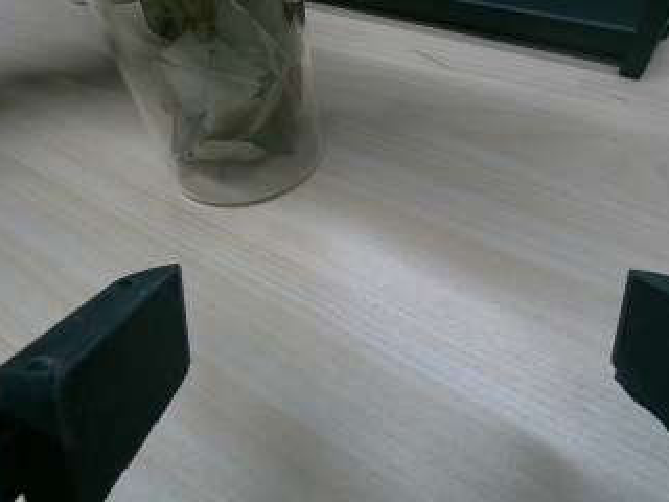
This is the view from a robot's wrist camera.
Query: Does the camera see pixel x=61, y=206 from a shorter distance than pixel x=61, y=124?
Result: yes
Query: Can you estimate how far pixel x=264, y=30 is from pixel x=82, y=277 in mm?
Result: 104
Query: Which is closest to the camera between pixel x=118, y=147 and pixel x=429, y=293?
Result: pixel x=429, y=293
